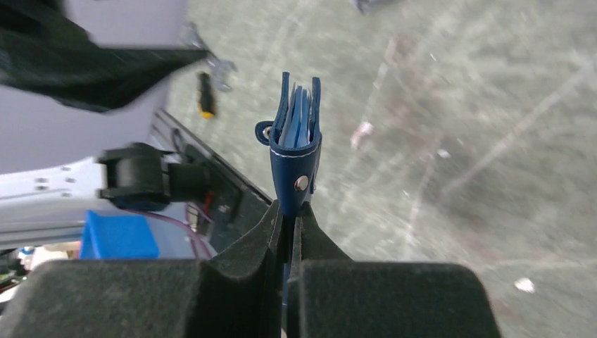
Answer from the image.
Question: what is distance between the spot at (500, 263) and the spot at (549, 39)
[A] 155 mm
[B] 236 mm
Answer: [A] 155 mm

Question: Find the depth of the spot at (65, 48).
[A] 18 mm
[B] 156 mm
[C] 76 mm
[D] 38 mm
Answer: [B] 156 mm

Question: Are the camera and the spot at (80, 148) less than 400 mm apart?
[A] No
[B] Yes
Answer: [A] No

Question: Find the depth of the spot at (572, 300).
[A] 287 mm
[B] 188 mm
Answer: [B] 188 mm

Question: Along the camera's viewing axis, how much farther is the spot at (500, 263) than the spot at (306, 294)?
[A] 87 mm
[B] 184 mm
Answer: [B] 184 mm

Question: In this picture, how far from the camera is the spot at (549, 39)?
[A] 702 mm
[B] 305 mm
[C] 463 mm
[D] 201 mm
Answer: [D] 201 mm

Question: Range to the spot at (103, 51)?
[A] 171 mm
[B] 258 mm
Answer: [A] 171 mm

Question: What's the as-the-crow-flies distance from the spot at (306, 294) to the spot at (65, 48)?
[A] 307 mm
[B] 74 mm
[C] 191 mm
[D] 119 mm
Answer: [C] 191 mm

